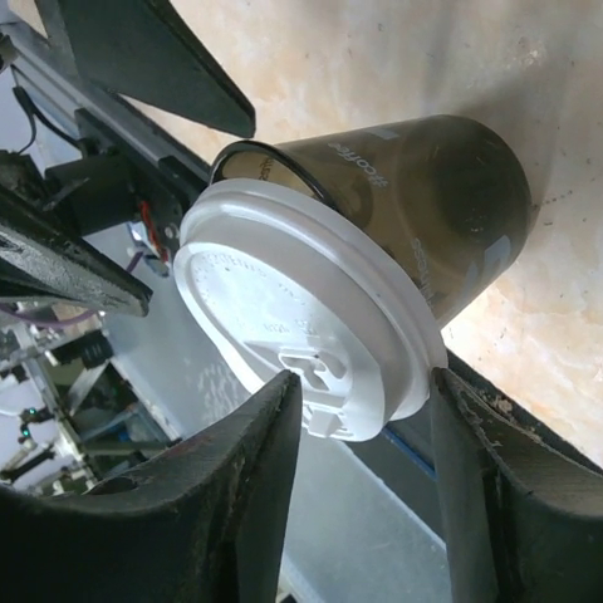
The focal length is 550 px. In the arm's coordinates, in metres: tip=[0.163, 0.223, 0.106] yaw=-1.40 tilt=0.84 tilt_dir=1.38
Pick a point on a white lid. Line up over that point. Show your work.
White lid: at (307, 304)
Going straight down, the gripper lands at: (365, 380)
Gap right in the picture ≈ -0.005 m
Gap up in the picture ≈ 0.028 m
Picture right, in the arm's axes = (cos(yaw), sin(yaw)) = (cos(-1.40), sin(-1.40)) = (0.170, -0.985)
Picture up, in the arm's axes = (-sin(yaw), cos(yaw)) = (0.985, 0.170)
Move = gap right · picture right + gap up · picture up = -0.005 · (0.170, -0.985) + 0.028 · (0.985, 0.170) = (0.027, 0.010) m
New position = tip + move = (0.163, 0.223) + (0.027, 0.010) = (0.190, 0.233) m
Length of the move = √(0.027² + 0.010²) = 0.029 m
Already lined up (within 0.02 m)? 0.029 ≥ 0.02, so no
